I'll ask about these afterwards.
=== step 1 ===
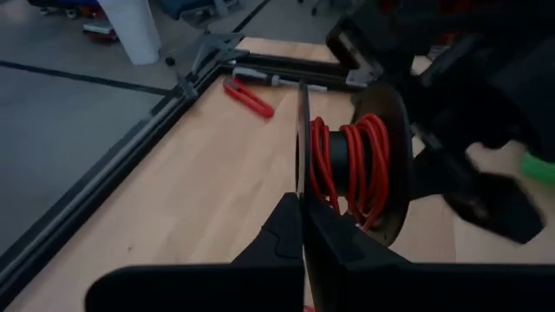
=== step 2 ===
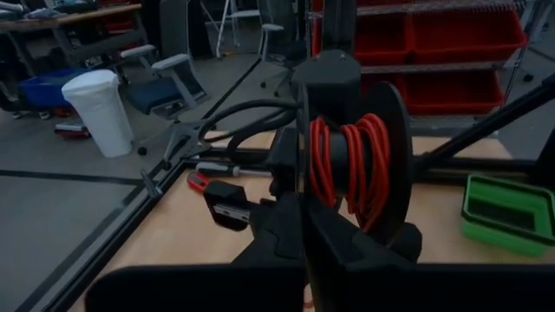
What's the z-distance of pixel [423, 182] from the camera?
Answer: 0.544 m.
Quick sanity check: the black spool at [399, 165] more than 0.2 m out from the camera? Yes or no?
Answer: No.
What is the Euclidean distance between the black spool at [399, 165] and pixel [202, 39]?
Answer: 5.099 m.
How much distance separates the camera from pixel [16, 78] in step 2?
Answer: 3.067 m.
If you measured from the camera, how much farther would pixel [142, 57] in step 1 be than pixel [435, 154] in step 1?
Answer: 2.142 m.
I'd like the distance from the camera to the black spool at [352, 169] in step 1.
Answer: 0.116 m.
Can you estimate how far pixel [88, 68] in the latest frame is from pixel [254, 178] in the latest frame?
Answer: 3.238 m.
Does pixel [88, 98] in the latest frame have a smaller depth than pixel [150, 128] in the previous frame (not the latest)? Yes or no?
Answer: No.
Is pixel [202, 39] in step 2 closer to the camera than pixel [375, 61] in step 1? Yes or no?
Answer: No.
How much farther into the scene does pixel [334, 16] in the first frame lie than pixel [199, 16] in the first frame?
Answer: 0.858 m.
